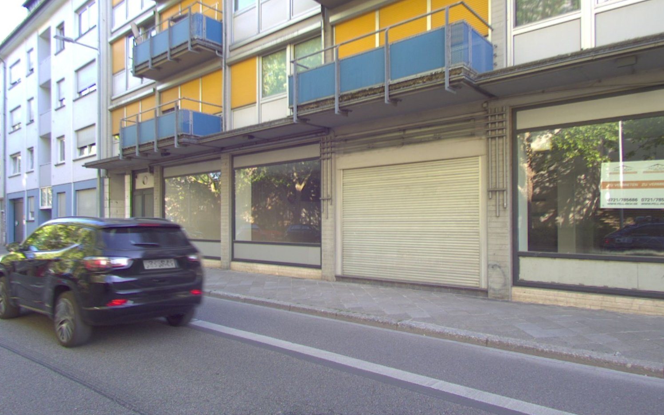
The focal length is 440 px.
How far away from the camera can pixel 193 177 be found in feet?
48.3

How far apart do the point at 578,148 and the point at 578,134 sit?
172 inches

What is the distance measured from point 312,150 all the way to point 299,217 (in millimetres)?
10271

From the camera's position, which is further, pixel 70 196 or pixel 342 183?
pixel 70 196

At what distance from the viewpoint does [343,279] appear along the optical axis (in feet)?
33.7

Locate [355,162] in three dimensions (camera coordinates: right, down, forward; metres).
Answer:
(0.53, -1.00, 10.19)

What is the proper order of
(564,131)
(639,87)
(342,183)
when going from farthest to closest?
(342,183) > (564,131) > (639,87)

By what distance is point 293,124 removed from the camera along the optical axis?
10004 millimetres

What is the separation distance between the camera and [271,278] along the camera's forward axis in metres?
11.3

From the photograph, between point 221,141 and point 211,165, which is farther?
point 211,165

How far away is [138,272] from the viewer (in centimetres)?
458

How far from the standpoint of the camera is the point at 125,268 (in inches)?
179

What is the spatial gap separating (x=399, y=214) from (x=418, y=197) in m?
0.55

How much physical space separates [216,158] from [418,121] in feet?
22.6

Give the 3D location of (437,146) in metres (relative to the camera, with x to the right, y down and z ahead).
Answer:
(2.09, -1.17, 8.93)

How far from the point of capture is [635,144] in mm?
11827

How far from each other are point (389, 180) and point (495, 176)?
2.27 metres

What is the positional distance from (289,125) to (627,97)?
20.9 ft

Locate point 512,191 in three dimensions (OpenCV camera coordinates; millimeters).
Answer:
(3160, -272, 7941)

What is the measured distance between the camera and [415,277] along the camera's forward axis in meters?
9.16

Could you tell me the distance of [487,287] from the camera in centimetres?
817

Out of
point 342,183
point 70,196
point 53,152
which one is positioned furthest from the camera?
point 53,152

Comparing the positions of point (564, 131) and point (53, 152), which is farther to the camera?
point (53, 152)
